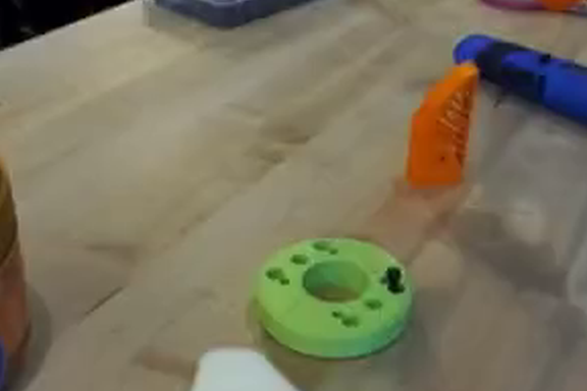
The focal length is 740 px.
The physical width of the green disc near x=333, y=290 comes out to 8.5 cm.
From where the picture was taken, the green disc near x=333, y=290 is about 43.7 cm away.
